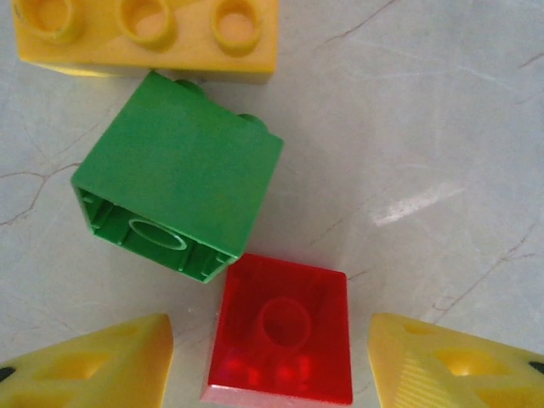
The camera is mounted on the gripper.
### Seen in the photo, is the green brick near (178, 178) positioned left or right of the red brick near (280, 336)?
left

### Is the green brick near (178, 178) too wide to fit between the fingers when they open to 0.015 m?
yes

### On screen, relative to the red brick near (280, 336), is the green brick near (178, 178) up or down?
up

